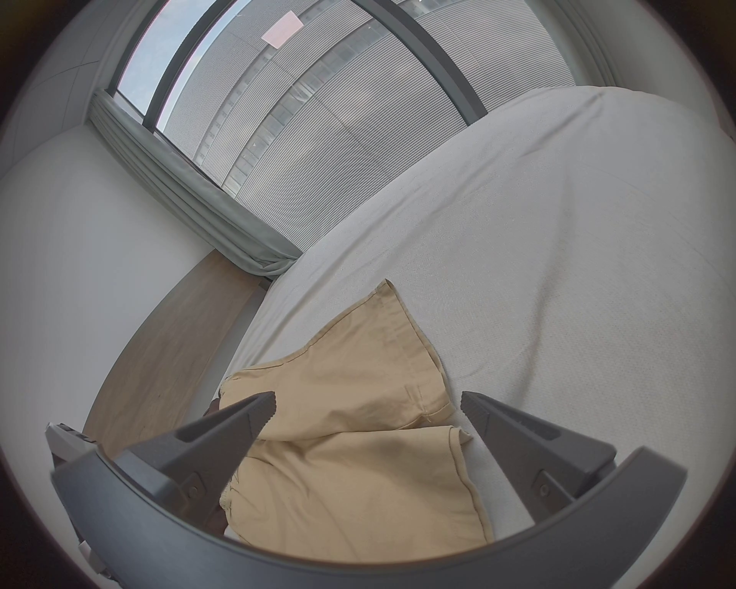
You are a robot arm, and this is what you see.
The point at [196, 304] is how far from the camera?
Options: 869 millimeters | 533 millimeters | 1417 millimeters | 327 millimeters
869 millimeters
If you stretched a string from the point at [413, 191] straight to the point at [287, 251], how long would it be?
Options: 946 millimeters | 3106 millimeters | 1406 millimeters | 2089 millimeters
946 millimeters
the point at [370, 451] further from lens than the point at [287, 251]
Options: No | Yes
No
